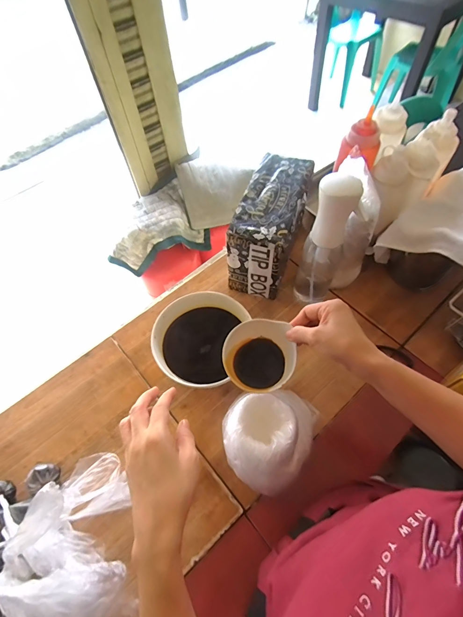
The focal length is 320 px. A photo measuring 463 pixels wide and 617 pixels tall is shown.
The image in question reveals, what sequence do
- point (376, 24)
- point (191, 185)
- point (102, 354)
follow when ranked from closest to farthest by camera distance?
point (102, 354)
point (191, 185)
point (376, 24)

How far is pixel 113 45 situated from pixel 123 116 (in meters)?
0.178

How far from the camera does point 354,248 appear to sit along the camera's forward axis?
0.559 meters

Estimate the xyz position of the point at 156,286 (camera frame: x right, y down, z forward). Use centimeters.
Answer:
(-30.8, -9.0, 132.4)

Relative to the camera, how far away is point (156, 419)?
34.6 cm

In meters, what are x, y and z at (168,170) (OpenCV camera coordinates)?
(-0.249, -0.543, 1.258)

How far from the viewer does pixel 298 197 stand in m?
0.572

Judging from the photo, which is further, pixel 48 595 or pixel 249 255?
pixel 249 255

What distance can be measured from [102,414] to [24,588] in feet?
0.792

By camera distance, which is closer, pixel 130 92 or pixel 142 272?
pixel 130 92

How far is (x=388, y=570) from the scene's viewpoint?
0.216m

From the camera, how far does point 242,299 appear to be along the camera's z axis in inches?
26.38

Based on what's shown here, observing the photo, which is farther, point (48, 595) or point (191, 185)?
point (191, 185)

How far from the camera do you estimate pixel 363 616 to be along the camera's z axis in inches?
8.13

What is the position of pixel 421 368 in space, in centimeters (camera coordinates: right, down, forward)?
(34.4, 10.8, 58.1)

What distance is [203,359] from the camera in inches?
22.06

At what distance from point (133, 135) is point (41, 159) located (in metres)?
1.713

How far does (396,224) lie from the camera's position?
1.919 ft

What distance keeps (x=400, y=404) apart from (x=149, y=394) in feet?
0.989

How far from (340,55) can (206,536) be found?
2.805m

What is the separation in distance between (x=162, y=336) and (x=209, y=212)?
78.6cm

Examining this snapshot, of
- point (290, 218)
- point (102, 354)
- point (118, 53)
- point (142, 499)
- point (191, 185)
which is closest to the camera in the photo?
point (142, 499)

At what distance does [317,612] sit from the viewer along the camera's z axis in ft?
0.726
